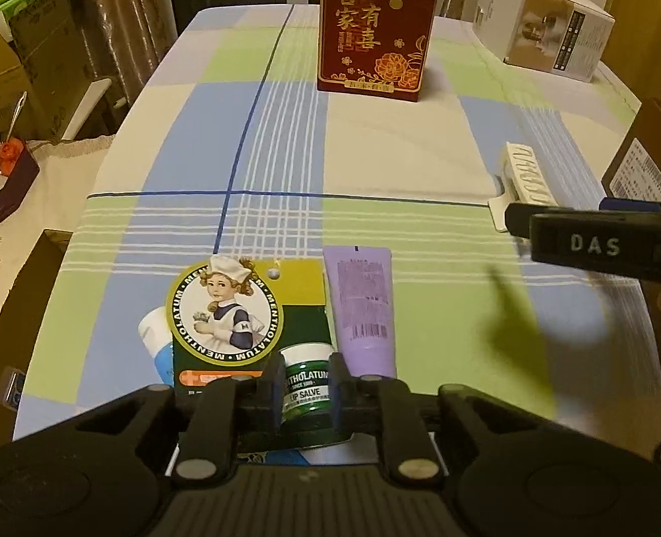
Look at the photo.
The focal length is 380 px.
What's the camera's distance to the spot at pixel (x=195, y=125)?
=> 33.4 cm
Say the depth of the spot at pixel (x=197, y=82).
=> 37.9 cm
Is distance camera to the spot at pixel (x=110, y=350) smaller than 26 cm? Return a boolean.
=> true
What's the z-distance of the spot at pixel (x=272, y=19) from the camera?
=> 49.3 cm
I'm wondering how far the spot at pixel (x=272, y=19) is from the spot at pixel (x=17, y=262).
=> 65.0 cm
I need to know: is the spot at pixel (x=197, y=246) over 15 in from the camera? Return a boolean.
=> false
